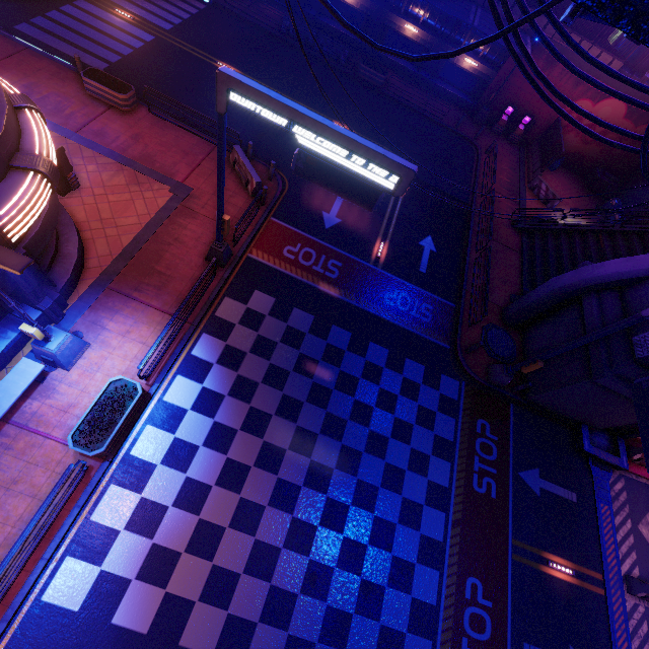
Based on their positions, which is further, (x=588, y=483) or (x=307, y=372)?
(x=588, y=483)

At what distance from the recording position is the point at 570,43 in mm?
7199

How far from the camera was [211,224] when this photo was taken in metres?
14.5

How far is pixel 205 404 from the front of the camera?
11297 millimetres

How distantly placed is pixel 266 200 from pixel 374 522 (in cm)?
1461

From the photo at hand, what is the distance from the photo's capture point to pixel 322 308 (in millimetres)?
14445

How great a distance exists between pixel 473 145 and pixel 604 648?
2877 centimetres

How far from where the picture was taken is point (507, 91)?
24.9 meters

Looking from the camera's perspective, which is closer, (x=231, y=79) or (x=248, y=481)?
(x=231, y=79)

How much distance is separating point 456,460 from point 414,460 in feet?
6.38

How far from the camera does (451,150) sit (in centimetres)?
2378

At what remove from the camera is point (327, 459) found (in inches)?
459

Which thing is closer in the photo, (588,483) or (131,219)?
(131,219)

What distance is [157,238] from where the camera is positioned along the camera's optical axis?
13.4 metres

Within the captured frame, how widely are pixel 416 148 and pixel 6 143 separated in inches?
860

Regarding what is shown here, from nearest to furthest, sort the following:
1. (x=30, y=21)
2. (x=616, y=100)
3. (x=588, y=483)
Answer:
1. (x=588, y=483)
2. (x=30, y=21)
3. (x=616, y=100)

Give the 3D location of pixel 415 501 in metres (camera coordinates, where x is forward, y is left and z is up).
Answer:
(11.92, -3.33, -6.50)

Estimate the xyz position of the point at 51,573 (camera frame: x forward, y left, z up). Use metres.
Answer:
(8.41, 7.09, -6.46)

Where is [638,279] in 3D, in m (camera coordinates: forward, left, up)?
(12.65, -12.23, 1.76)

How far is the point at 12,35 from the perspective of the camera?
52.3 feet

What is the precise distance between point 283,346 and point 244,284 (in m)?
3.20

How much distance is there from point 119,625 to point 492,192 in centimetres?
2565

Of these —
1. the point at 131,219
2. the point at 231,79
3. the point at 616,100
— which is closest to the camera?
the point at 231,79
